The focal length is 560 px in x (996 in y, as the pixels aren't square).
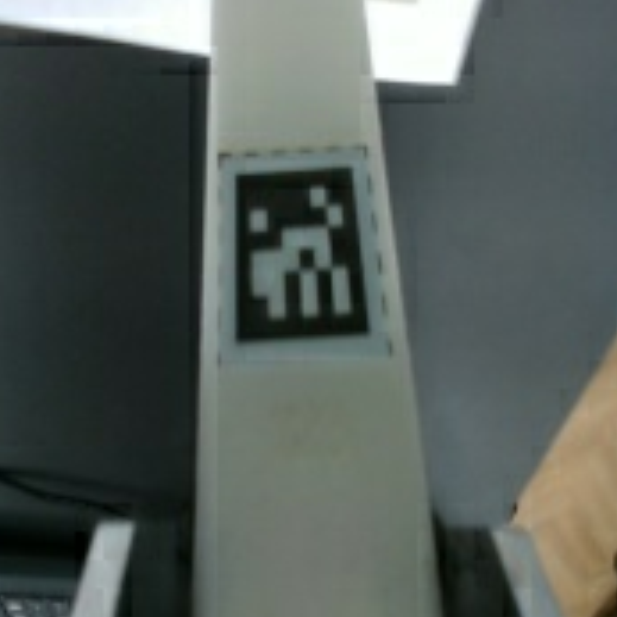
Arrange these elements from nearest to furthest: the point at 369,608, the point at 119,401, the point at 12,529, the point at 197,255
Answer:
1. the point at 369,608
2. the point at 197,255
3. the point at 119,401
4. the point at 12,529

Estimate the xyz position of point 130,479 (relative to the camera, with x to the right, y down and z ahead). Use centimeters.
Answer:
(-13.1, 7.1, 41.1)

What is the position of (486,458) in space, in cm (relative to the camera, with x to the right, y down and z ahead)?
(12.7, 6.0, 41.5)

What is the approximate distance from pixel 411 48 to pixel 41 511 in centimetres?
35.9

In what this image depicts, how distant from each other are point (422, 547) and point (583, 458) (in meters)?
2.140

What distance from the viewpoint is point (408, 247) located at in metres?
0.301

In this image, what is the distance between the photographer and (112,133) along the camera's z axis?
0.828ft

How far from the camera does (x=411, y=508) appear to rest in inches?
3.09

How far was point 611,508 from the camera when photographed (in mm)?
2182

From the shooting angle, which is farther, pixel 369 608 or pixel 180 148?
pixel 180 148

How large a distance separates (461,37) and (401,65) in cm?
2.2

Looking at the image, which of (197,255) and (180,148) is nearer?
(180,148)

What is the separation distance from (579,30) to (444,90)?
5.5 cm

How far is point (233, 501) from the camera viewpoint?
7.6 centimetres

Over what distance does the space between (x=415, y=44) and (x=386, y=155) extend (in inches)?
2.53

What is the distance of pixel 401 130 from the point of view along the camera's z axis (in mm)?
260

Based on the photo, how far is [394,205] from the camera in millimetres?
284

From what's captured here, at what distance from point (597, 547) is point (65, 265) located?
2470mm

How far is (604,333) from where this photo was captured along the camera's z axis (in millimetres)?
345

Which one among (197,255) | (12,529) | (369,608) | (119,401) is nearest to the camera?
(369,608)

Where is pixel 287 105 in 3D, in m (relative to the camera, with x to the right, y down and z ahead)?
(-0.004, -0.020, 0.098)

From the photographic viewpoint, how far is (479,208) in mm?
288

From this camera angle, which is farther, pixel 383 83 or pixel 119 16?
pixel 383 83
